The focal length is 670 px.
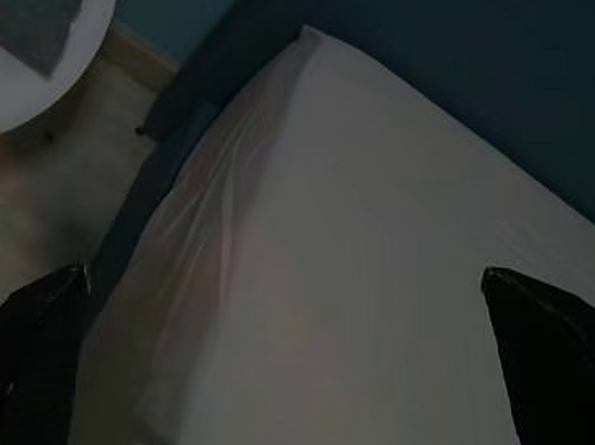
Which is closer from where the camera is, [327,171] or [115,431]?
[115,431]

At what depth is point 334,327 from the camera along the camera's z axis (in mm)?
502

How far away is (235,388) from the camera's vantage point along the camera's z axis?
430mm

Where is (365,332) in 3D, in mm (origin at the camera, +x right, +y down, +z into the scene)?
(51, 84, 521)

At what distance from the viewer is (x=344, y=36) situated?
707mm

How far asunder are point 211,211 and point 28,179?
1.451ft

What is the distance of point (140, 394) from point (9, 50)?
0.245 m

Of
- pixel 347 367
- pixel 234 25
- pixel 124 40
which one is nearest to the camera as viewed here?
pixel 347 367

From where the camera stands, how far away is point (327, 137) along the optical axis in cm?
59.8

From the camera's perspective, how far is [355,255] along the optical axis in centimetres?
55.1

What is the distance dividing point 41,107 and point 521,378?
0.409m

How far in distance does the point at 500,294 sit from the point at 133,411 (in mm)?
354

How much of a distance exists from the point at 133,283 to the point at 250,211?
0.463 ft

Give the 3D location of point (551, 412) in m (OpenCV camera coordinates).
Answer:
(0.035, 0.026, 0.096)

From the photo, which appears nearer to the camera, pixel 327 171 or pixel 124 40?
pixel 327 171

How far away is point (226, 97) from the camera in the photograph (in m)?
0.809

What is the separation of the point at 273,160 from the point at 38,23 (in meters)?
0.217

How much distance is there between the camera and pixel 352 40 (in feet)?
2.316

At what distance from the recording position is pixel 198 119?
794 mm

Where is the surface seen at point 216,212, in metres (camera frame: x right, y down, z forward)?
(-0.066, -0.009, 0.525)

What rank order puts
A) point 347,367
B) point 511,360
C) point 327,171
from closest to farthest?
point 511,360 < point 347,367 < point 327,171

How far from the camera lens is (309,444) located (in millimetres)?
446

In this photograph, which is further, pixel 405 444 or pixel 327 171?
pixel 327 171
